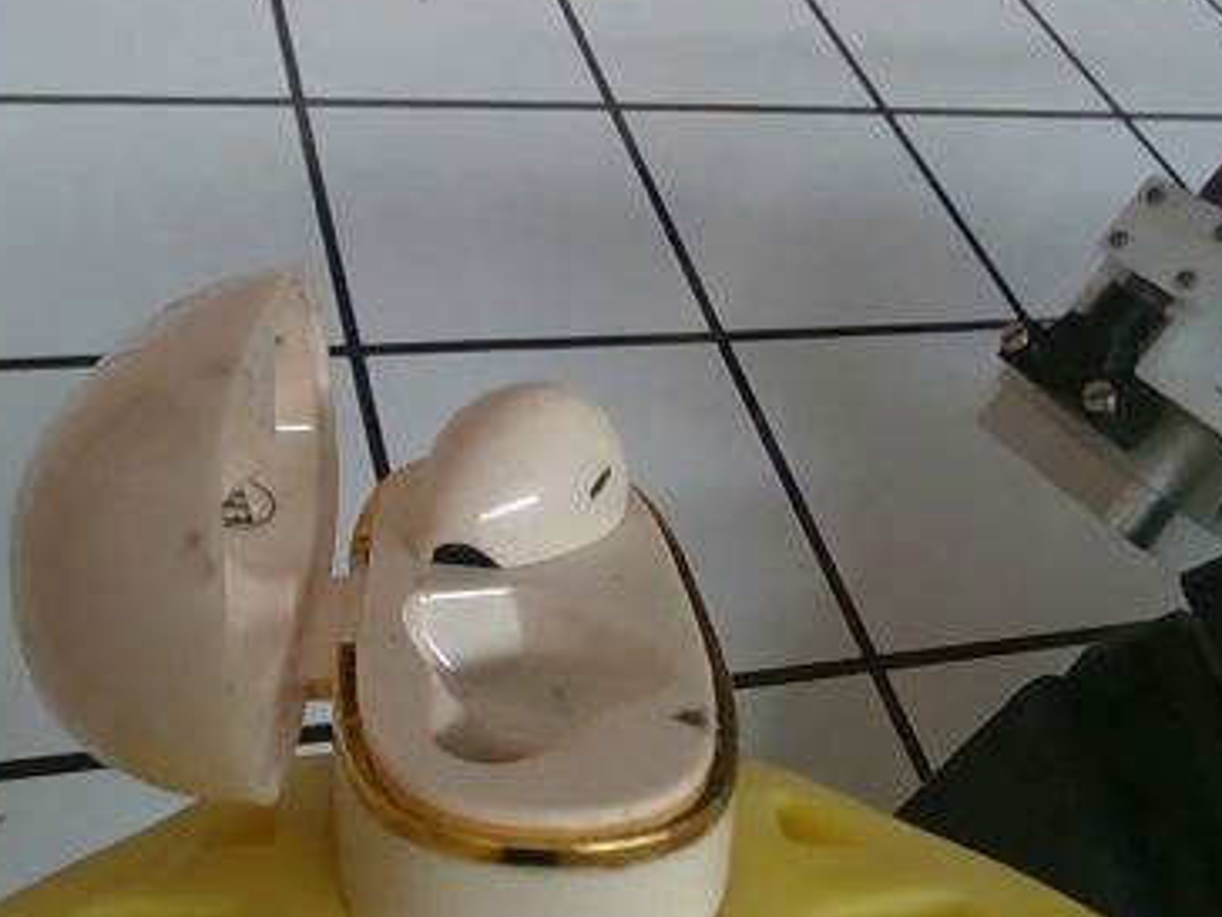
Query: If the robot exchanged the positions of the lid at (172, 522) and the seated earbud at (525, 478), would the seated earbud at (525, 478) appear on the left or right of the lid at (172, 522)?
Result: Left
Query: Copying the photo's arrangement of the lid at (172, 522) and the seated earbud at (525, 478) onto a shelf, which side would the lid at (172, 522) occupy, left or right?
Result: Left
